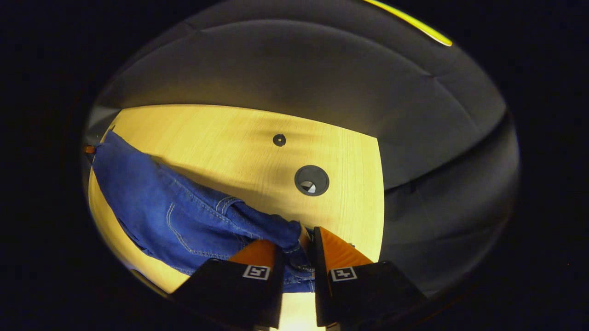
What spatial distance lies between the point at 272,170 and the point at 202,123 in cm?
21.8

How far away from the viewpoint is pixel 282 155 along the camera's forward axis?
267mm

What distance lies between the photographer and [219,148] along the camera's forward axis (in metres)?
0.26

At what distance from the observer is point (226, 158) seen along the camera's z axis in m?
0.25

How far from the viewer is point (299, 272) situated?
9.3cm

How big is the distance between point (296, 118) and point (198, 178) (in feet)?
0.81

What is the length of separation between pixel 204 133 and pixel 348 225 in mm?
349

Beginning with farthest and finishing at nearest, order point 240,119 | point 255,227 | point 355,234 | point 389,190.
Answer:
point 389,190
point 240,119
point 355,234
point 255,227

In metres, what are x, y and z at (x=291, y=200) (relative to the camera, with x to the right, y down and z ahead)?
(-0.007, 0.058, 0.234)

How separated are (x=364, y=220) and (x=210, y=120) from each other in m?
0.40

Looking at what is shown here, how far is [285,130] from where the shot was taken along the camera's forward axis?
29.2cm

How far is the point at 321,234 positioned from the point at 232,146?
23.4 cm

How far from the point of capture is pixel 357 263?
0.07 meters

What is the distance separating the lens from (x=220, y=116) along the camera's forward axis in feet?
0.95

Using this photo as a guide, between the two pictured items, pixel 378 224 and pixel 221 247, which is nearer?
pixel 221 247

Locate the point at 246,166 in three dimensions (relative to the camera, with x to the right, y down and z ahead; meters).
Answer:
(-0.085, -0.006, 0.249)

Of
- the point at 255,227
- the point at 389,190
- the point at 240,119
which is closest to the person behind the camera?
the point at 255,227

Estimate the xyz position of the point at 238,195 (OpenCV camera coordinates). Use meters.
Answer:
(-0.094, 0.049, 0.229)

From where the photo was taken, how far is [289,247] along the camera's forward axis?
99mm

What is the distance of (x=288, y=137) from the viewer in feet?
0.94

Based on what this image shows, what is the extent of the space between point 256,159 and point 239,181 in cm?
5.5

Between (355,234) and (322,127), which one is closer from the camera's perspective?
(355,234)

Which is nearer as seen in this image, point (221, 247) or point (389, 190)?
point (221, 247)
